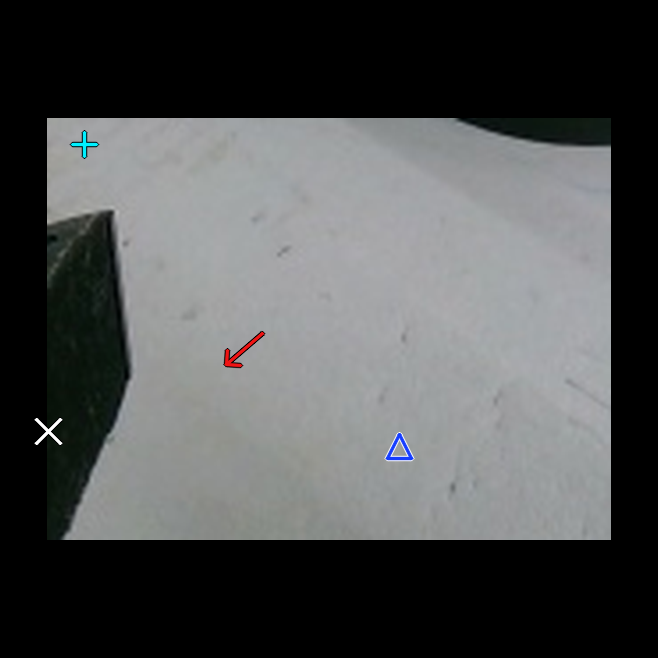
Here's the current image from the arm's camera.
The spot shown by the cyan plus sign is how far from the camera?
Around 237 mm
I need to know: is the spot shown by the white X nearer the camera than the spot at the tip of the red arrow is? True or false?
True
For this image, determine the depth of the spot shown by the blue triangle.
Around 183 mm
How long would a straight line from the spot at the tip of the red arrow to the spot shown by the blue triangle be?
Around 47 mm
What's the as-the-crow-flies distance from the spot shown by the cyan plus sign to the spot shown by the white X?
Around 172 mm
